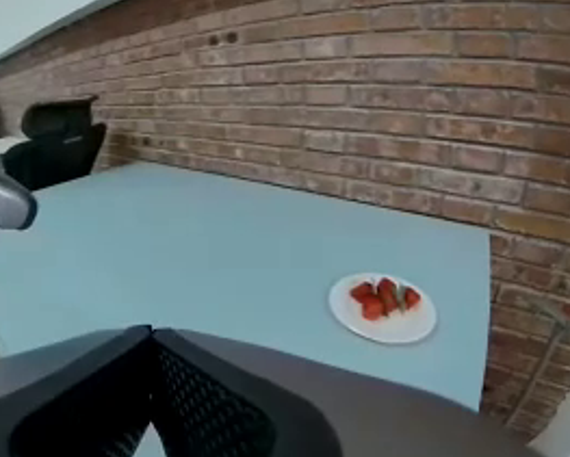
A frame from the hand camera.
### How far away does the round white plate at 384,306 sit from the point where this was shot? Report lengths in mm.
470

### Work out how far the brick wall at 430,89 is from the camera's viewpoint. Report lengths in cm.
61.0

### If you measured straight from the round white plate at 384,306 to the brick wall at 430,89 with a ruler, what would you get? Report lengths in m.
0.405

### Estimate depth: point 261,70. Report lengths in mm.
735

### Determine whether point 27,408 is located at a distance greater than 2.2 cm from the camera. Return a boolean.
True

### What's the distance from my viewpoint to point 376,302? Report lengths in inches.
18.8

